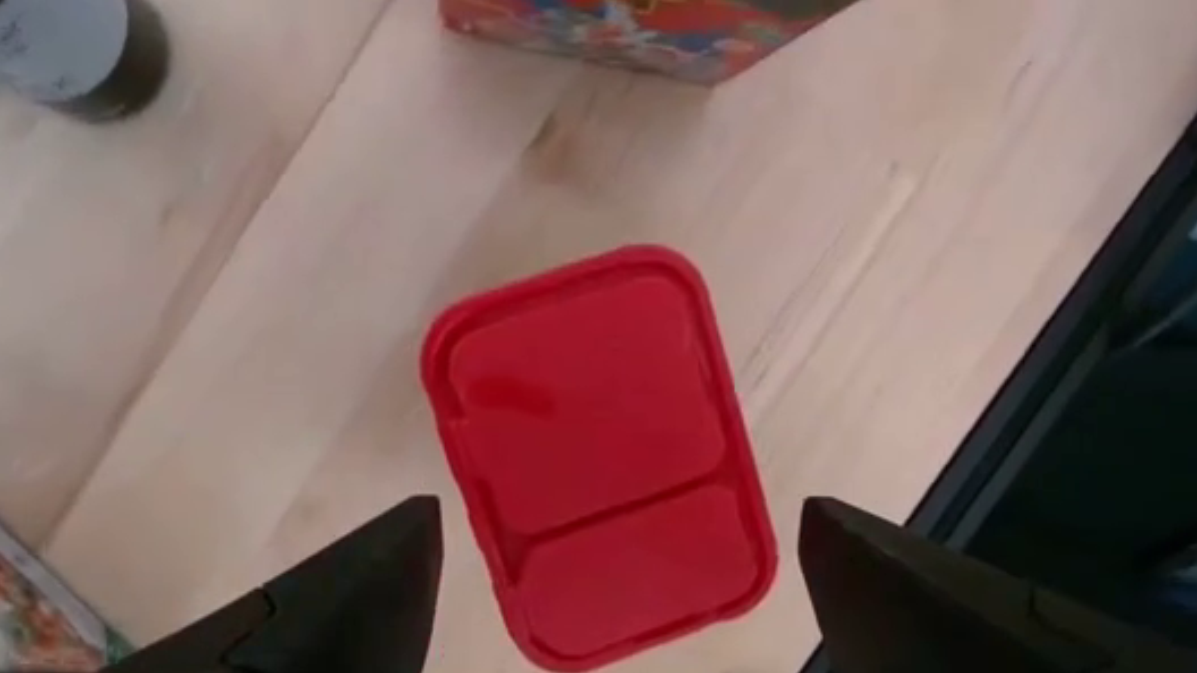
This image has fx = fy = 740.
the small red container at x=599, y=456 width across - 4.7 centimetres
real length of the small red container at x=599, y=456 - 6.7 centimetres
